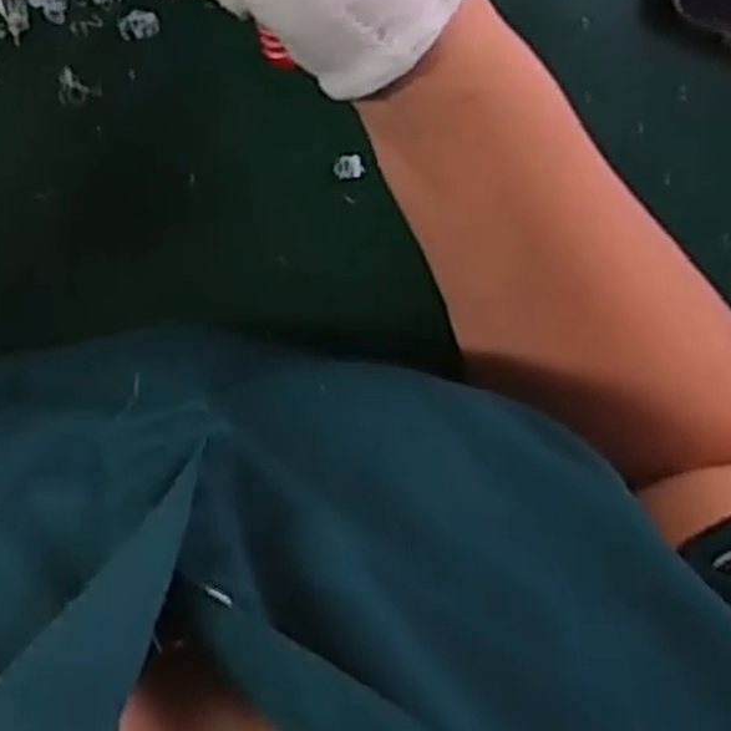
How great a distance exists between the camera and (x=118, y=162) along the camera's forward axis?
344 millimetres

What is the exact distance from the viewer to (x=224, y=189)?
1.184 ft

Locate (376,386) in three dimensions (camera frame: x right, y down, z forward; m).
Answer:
(0.002, 0.003, 0.277)

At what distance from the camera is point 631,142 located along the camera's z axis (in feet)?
1.312

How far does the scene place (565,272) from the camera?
1.010ft

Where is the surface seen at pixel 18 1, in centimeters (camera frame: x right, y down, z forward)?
(-12.5, -13.1, 31.9)

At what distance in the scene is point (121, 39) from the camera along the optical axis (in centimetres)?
33.3

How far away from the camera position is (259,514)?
0.221 m

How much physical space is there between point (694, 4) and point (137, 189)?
0.757 feet

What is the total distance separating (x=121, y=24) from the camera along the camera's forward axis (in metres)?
0.332

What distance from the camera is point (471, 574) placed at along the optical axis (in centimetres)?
22.3

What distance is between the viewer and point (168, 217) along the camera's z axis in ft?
1.164

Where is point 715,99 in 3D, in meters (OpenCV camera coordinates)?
(0.140, -0.111, 0.400)
